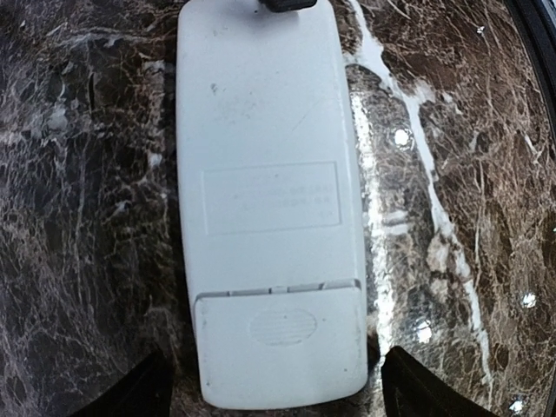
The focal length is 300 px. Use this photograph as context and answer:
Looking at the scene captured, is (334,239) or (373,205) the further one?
(373,205)

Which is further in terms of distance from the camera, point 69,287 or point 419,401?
point 69,287

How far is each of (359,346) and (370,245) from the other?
0.120 feet

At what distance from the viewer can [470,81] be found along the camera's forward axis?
0.354ft

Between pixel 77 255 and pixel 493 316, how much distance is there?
0.177 m

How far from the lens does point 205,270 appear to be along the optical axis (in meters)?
0.081

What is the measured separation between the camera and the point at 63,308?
9.5 centimetres

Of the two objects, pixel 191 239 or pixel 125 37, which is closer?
pixel 191 239

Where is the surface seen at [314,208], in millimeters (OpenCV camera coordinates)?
(12, 0, 82)

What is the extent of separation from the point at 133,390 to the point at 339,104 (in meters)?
0.101

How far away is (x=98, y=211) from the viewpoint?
0.098m

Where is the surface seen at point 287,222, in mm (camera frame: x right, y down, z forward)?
(5, 4, 82)

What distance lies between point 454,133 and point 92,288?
0.516ft

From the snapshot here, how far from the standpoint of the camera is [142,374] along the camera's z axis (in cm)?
7.4

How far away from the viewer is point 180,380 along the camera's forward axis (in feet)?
0.314

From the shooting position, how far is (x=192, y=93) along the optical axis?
8.3 cm

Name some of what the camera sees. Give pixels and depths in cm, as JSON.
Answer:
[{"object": "remote control", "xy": [269, 175], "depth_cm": 8.2}, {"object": "battery cover", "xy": [282, 342], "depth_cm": 8.0}]

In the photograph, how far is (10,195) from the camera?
0.316ft
